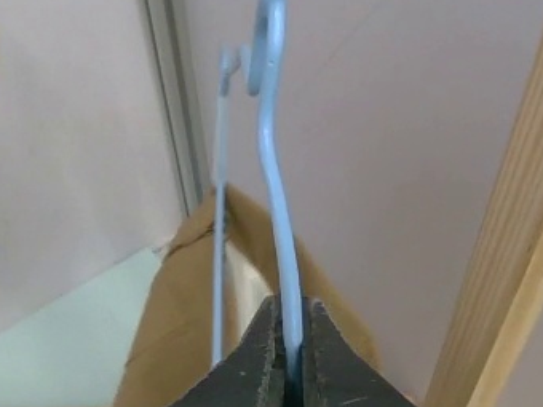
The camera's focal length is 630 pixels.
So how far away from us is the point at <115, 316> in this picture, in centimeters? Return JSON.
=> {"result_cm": 72.7}
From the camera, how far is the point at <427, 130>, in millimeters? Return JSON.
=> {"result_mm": 393}
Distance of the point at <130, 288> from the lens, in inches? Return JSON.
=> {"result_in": 29.7}
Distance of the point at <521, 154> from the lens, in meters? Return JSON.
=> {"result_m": 0.225}
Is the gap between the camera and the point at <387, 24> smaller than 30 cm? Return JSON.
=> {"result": false}
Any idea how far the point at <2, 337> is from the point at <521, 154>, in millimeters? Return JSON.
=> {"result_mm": 651}
